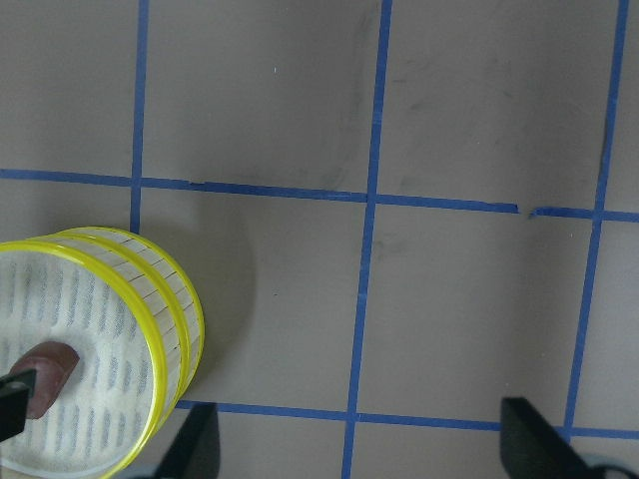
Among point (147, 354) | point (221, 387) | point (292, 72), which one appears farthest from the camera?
point (221, 387)

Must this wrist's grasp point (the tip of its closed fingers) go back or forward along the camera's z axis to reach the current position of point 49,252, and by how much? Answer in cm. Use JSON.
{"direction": "forward", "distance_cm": 20.5}

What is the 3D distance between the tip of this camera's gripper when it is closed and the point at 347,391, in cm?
36.0

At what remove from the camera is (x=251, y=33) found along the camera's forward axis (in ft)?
1.515

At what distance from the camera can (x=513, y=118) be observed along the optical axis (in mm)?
470

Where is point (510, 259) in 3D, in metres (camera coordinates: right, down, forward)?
(0.195, 0.025, 0.487)

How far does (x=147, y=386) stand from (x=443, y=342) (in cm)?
29.9

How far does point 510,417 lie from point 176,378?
332 mm

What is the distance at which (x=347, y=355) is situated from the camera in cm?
49.8

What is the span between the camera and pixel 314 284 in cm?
49.0

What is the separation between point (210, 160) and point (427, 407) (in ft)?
1.160

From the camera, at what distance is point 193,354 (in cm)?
45.3

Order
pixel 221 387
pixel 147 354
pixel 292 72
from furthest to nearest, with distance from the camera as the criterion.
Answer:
pixel 221 387 > pixel 292 72 > pixel 147 354

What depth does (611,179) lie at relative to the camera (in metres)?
0.477

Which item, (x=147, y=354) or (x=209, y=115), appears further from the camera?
(x=209, y=115)

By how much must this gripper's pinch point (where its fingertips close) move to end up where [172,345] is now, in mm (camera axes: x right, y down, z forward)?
(-143, 34, 238)

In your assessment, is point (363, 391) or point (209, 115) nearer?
point (209, 115)

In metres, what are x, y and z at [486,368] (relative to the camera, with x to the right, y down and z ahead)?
(0.175, 0.143, 0.499)

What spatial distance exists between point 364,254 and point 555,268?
202 millimetres

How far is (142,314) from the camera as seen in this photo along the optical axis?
368mm

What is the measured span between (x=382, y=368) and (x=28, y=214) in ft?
1.344

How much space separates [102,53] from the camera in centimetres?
46.4

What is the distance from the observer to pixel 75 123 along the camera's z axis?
472 mm

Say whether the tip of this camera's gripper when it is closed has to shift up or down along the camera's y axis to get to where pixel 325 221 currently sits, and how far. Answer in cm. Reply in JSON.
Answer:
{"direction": "up", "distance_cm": 7.6}

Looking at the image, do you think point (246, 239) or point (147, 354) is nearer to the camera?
point (147, 354)

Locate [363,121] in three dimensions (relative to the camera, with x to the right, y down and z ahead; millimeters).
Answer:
(39, -118, 471)

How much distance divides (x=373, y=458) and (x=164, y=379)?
0.262 m
